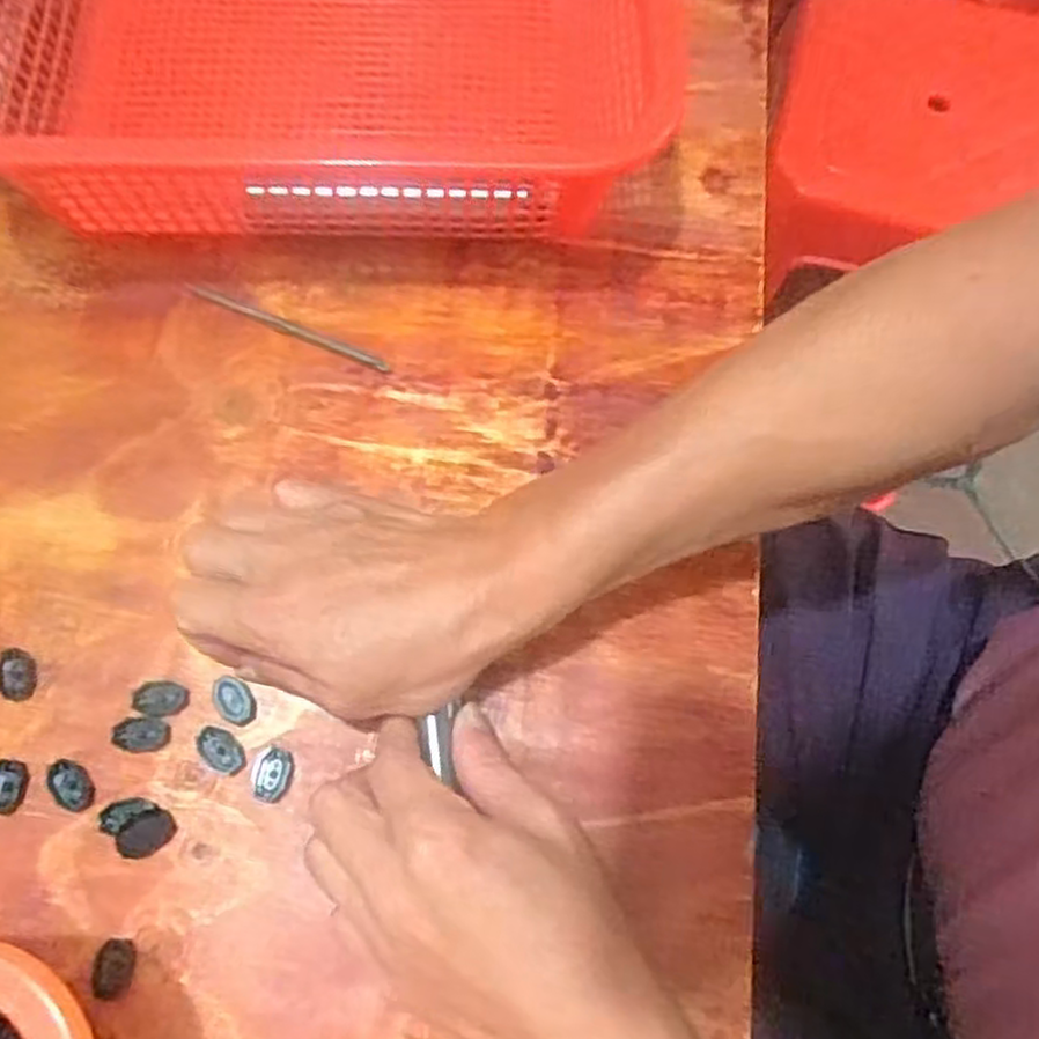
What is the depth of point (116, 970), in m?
0.347
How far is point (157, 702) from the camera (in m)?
0.378
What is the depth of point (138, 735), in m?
0.380
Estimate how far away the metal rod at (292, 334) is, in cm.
44.5
